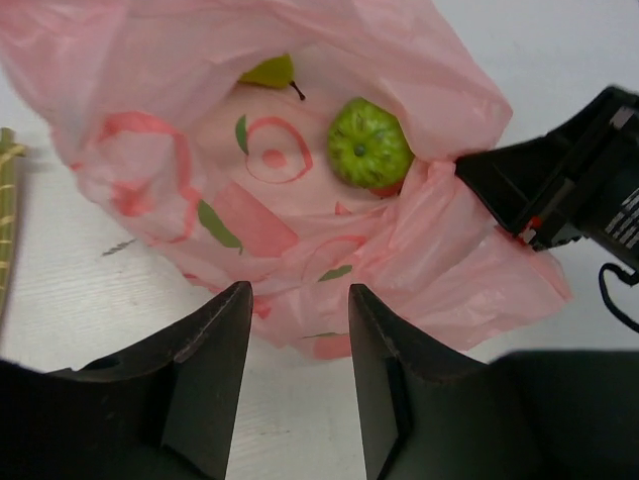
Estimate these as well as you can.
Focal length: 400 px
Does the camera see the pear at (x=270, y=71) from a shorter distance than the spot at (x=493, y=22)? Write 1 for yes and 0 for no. 1
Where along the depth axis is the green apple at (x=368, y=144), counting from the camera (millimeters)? The green apple at (x=368, y=144) sits about 308 millimeters away.
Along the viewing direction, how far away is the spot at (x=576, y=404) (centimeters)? About 3.1 centimeters from the camera.
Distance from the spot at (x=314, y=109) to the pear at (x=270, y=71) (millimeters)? Somewhere around 52 millimeters.
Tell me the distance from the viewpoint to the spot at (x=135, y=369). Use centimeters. Depth: 6.7 centimeters.
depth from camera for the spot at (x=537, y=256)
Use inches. It's roughly 10.3 inches from the lens.
